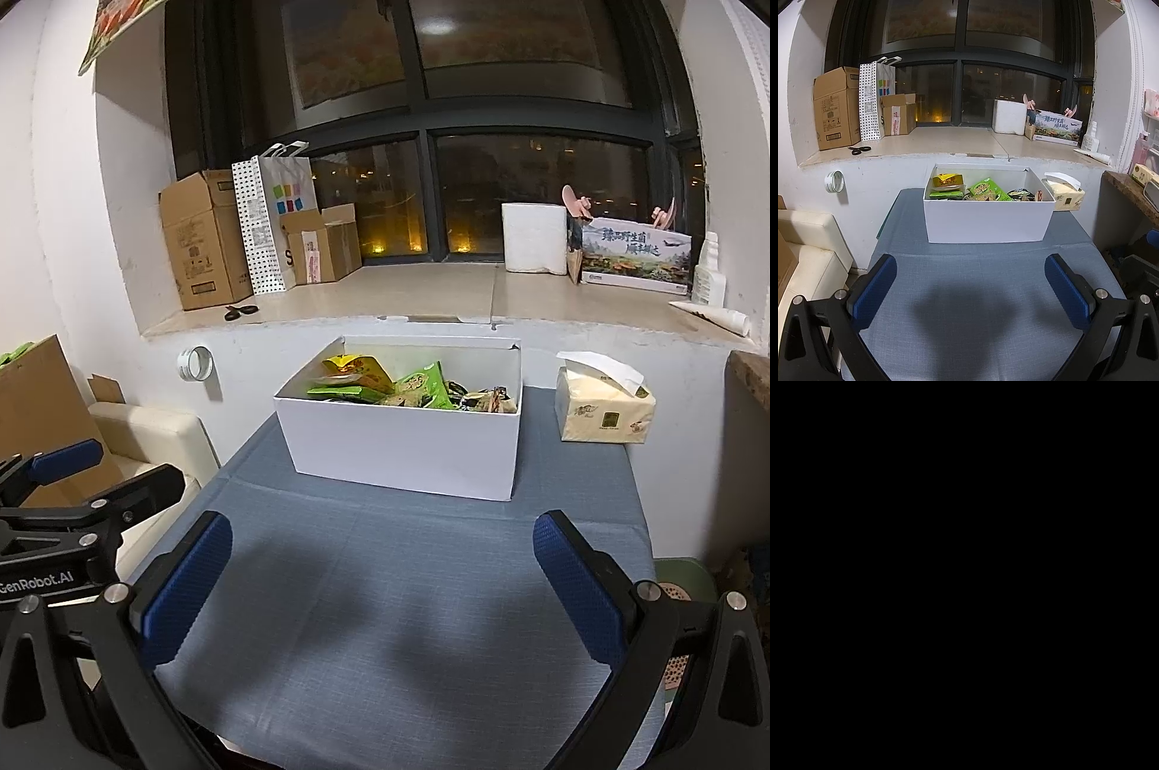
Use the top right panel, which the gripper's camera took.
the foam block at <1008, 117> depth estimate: 879 millimetres
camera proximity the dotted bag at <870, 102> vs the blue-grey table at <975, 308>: The blue-grey table
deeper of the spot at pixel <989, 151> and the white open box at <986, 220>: The spot at pixel <989, 151>
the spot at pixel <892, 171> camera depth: 595 millimetres
